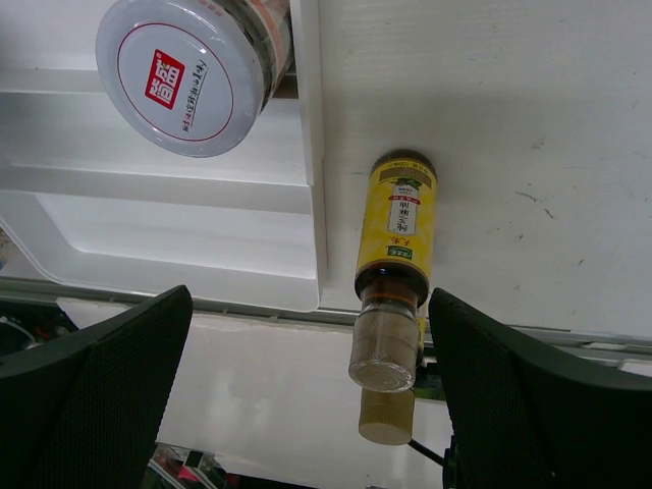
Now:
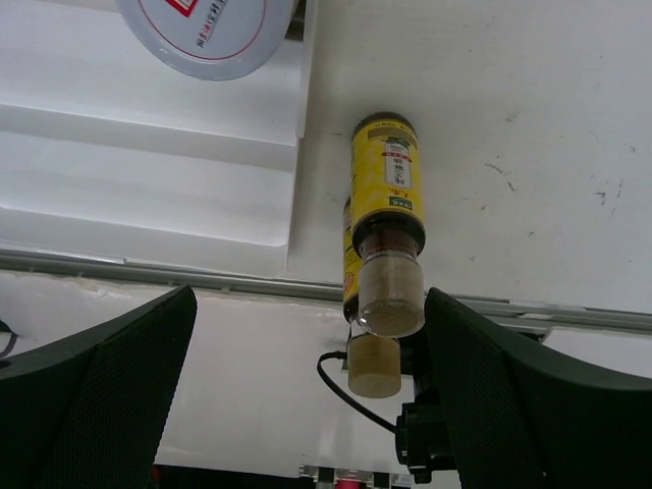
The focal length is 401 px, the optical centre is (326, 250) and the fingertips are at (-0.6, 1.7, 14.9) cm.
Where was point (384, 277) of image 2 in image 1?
[371, 334]
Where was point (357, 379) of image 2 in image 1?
[367, 426]
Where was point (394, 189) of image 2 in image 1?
[395, 237]
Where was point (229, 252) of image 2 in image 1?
[268, 285]
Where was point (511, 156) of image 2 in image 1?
[545, 183]
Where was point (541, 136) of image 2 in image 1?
[576, 160]
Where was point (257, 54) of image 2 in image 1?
[234, 132]
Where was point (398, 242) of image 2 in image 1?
[397, 293]
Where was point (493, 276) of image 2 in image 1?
[544, 305]
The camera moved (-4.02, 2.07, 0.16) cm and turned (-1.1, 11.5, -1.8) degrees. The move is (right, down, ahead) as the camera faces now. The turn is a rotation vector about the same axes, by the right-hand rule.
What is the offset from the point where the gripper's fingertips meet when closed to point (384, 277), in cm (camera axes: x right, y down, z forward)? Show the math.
Match in image 1: (371, 334)
Lens distortion: small
Without the rotation = (371, 334) rotated by (1.1, -11.5, 1.8) degrees = (288, 326)
Disparity in x = 288 - 384 = -96 px
Pixels from centre = 288 - 326 = -38 px
Depth = (focal length * move right - pixels from centre * move ahead) / disparity = (401 * (-4.02) - (-38) * 0.16) / (-96) = (-1612.02 - (-6.08)) / (-96) = -1605.94 / (-96) = 16.7 cm
Right of the camera = (x - centre x) * depth / focal length = (384 - 326) * 16.7 / 401 = 2.4 cm
Down from the camera = (y - centre y) * depth / focal length = (277 - 250) * 16.7 / 401 = 1.1 cm
Offset = (right, down, depth) - fingertips = (2.4, 1.1, 16.7) - (-0.6, 1.7, 14.9) = (3.0, -0.6, 1.8) cm
Is that point where the fingertips would close? no
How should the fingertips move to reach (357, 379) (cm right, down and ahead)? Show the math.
Match in image 1: (367, 426)
Lens distortion: small
Without the rotation = (367, 426) rotated by (1.1, -11.5, 1.8) degrees = (281, 417)
Disparity in x = 281 - 357 = -76 px
Pixels from centre = 281 - 326 = -45 px
Depth = (focal length * move right - pixels from centre * move ahead) / disparity = (401 * (-4.02) - (-45) * 0.16) / (-76) = (-1612.02 - (-7.2)) / (-76) = -1604.82 / (-76) = 21.1 cm
Right of the camera = (x - centre x) * depth / focal length = (357 - 326) * 21.1 / 401 = 1.6 cm
Down from the camera = (y - centre y) * depth / focal length = (379 - 250) * 21.1 / 401 = 6.8 cm
Offset = (right, down, depth) - fingertips = (1.6, 6.8, 21.1) - (-0.6, 1.7, 14.9) = (2.2, 5.1, 6.2) cm
Is that point where the fingertips would close? no
